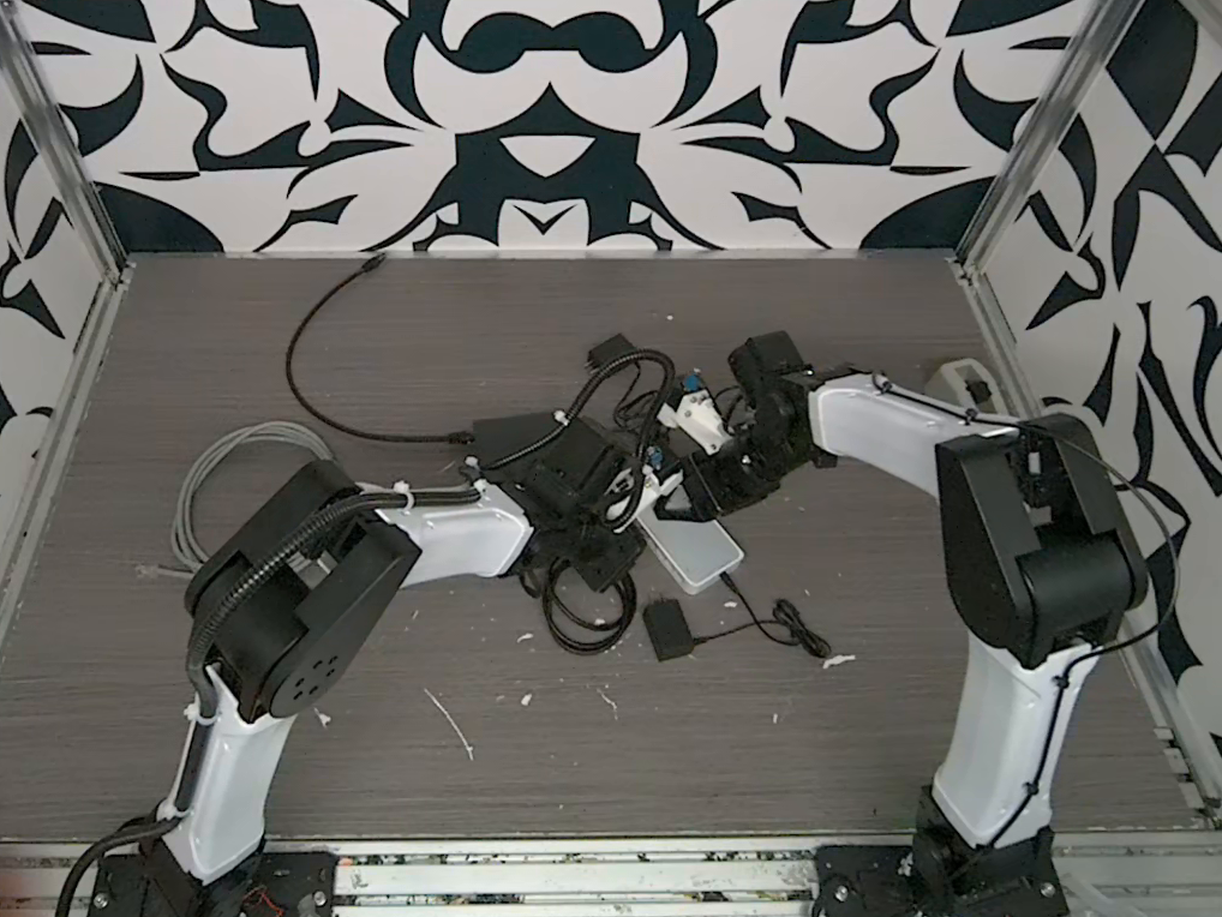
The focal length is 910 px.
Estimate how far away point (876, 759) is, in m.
0.831
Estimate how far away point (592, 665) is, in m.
0.887
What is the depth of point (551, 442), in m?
0.794
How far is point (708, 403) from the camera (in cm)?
92.0
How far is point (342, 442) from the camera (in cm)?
104.1
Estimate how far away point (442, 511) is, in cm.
61.5
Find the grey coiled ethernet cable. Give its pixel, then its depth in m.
(205, 460), 1.016 m
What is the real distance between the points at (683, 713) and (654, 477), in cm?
22.5
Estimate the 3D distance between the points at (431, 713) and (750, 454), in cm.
38.9
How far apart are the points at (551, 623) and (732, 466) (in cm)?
23.6
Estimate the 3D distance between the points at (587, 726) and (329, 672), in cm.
39.3
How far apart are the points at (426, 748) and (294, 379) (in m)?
0.470
